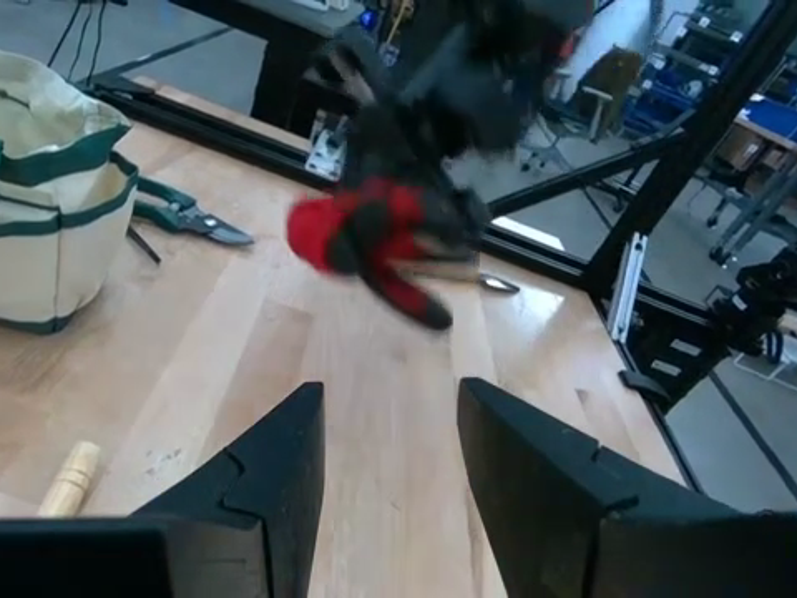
In the pointing direction, the distance still to close between the jaws and the pale wooden tool handle at (65, 495) is 128 mm.
The left/right displacement of the pale wooden tool handle at (65, 495) relative to the tool tip is 151 mm to the left.
For the jaws to point directly at the pale wooden tool handle at (65, 495), the camera frame direction is down.
